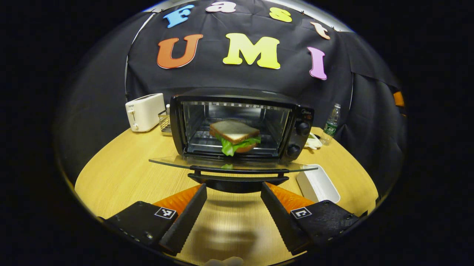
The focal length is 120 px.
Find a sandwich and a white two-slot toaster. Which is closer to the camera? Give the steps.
Sandwich: pixel (237, 136), depth ≈ 27.7 cm
White two-slot toaster: pixel (143, 108), depth ≈ 36.9 cm
Compare the depths: 27.7 < 36.9
Answer: sandwich
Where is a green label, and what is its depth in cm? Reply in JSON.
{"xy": [330, 128], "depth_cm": 40.3}
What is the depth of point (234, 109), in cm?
48.3
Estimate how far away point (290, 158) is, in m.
0.303
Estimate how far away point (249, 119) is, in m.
0.487
